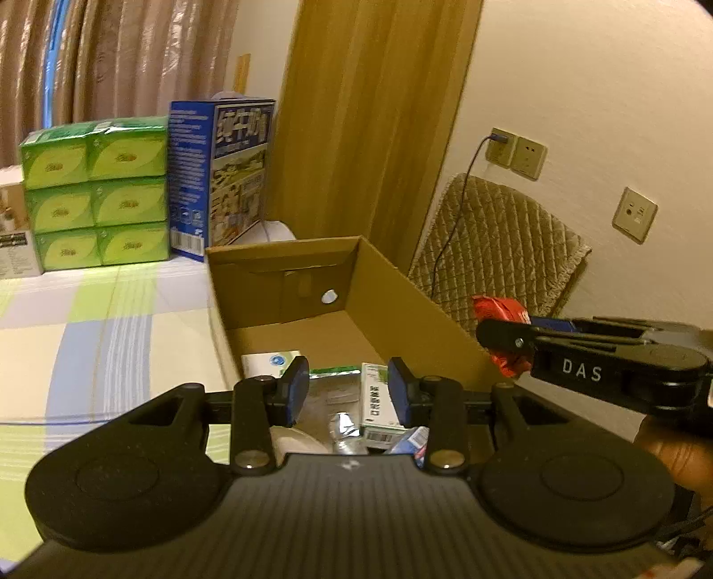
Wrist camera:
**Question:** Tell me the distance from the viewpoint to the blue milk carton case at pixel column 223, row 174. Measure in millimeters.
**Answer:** Around 500 mm

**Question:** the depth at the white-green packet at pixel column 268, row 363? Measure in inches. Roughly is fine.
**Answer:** Around 14 in

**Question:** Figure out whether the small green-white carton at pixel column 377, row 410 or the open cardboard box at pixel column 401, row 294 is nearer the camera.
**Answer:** The small green-white carton

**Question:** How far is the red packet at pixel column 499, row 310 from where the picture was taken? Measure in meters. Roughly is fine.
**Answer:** Around 0.20 m

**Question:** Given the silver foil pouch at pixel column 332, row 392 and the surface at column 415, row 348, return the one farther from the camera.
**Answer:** The surface at column 415, row 348

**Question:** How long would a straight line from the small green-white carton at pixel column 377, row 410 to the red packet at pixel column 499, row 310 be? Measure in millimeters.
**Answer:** Around 168 mm

